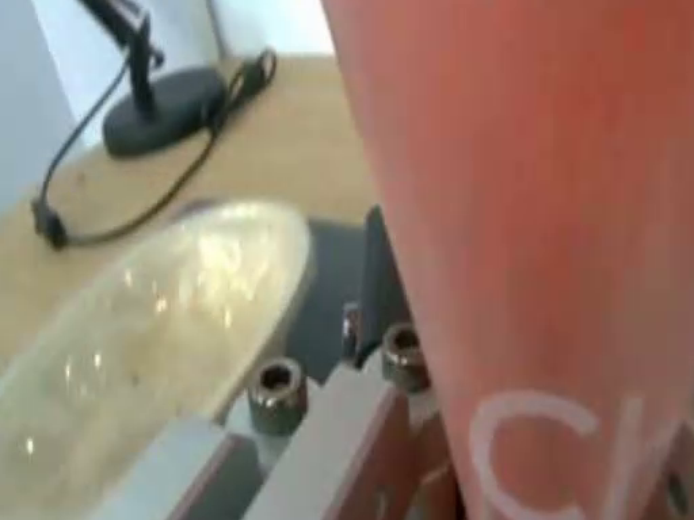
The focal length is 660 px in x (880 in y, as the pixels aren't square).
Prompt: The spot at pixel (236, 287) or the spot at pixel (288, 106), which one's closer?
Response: spot at pixel (236, 287)

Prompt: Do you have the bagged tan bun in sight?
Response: No.

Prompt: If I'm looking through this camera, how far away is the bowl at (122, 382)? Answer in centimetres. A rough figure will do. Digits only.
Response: 36

